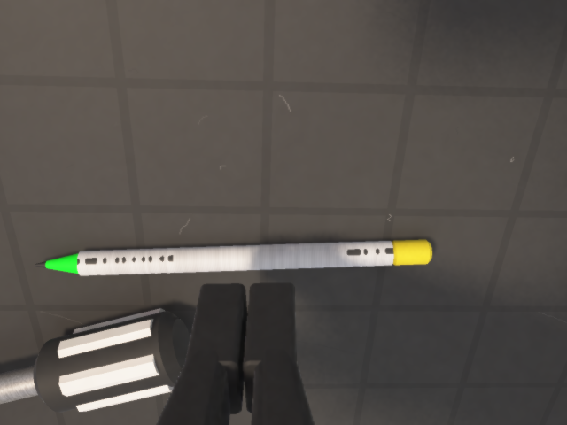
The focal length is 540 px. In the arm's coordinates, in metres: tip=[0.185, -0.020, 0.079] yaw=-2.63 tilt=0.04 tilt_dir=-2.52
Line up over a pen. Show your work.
Pen: pixel (244, 258)
Going straight down, the gripper lands at: (250, 237)
Gap right in the picture: about -0.002 m
Gap up in the picture: about -0.003 m
Picture right, in the arm's axes = (cos(yaw), sin(yaw)) = (cos(-2.63), sin(-2.63)) = (-0.872, -0.490)
Picture up, in the arm's axes = (-sin(yaw), cos(yaw)) = (0.490, -0.872)
Move = gap right * picture right + gap up * picture up = -0.002 * (-0.872, -0.490) + (-0.003) * (0.490, -0.872) = (0.000, 0.004) m
Target = tip + move = (0.185, -0.020) + (0.000, 0.004) = (0.185, -0.016) m
Length of the move = sqrt(0.000^2 + 0.004^2) = 0.004 m
Already lined up (within 0.02 m)? 0.004 < 0.02, so yes
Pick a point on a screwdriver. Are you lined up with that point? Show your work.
Screwdriver: pixel (104, 364)
Going straight down, the gripper lands at: (250, 237)
Gap right in the picture: about -0.042 m
Gap up in the picture: about -0.028 m
Picture right, in the arm's axes = (cos(yaw), sin(yaw)) = (cos(-2.63), sin(-2.63)) = (-0.872, -0.490)
Picture up, in the arm's axes = (-sin(yaw), cos(yaw)) = (0.490, -0.872)
Move = gap right * picture right + gap up * picture up = -0.042 * (-0.872, -0.490) + (-0.028) * (0.490, -0.872) = (0.023, 0.045) m
Target = tip + move = (0.185, -0.020) + (0.023, 0.045) = (0.208, 0.025) m
Length of the move = sqrt(0.023^2 + 0.045^2) = 0.051 m
Lined up (within 0.02 m)? 0.051 >= 0.02, so no
